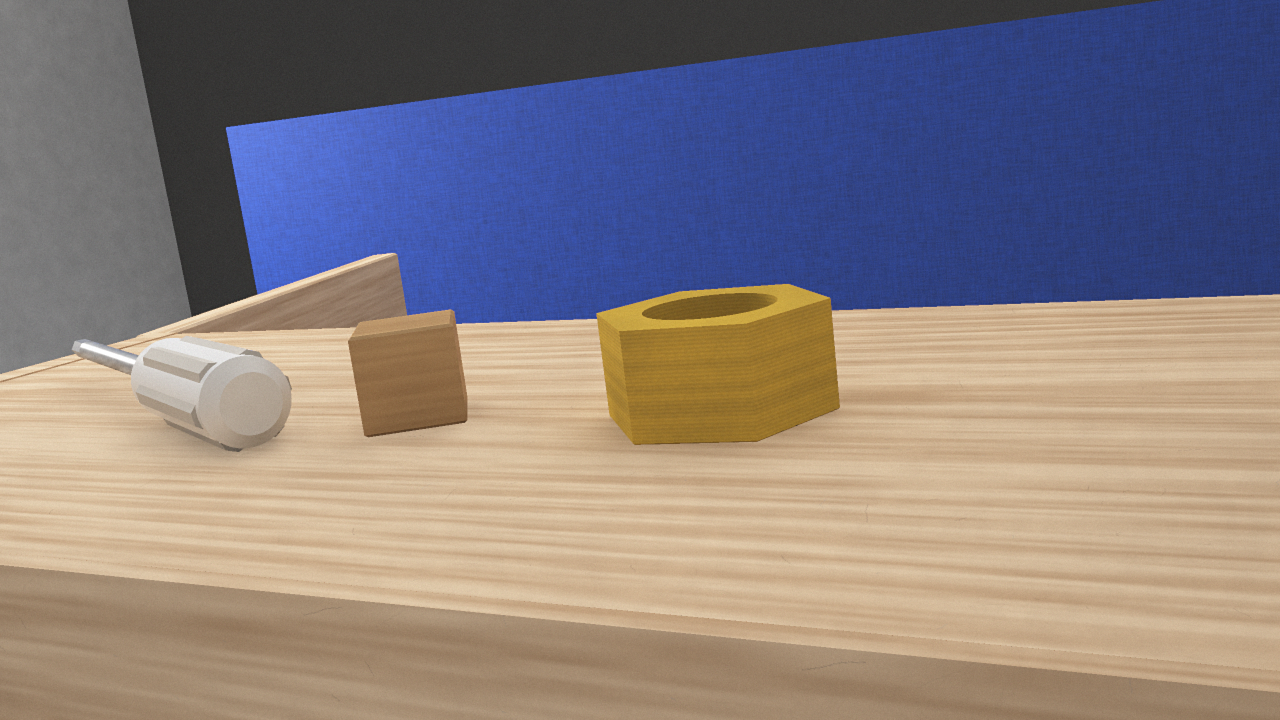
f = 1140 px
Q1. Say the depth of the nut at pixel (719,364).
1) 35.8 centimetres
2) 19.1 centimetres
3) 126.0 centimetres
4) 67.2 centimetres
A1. 2

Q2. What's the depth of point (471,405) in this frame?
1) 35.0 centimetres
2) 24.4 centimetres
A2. 2

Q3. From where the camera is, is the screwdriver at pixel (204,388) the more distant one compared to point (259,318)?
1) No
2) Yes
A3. 1

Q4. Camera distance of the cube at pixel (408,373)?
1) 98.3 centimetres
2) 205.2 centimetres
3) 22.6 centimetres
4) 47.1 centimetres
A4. 3

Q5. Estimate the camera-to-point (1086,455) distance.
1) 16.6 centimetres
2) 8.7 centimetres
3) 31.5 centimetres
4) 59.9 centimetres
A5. 1

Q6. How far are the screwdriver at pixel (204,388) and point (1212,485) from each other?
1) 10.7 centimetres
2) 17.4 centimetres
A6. 2

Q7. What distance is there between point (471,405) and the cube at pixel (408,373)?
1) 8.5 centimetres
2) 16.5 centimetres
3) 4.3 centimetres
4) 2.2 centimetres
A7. 4

